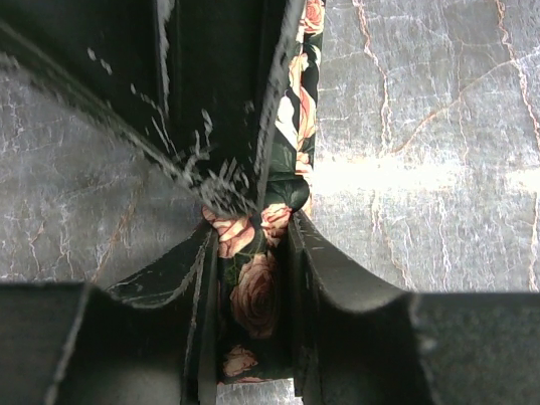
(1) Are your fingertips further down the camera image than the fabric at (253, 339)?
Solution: no
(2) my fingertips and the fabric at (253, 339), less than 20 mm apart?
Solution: no
